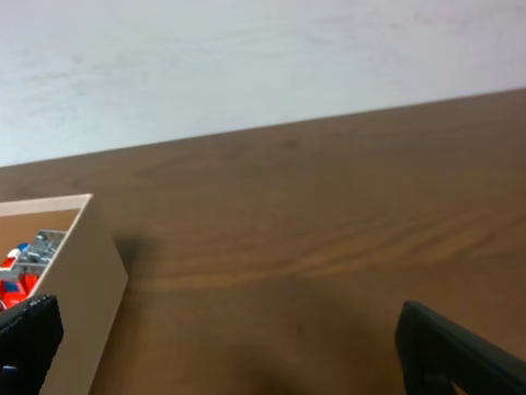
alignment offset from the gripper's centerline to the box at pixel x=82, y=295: 4.2 in left; 4.2 in down
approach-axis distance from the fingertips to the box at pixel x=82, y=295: 5.4 in
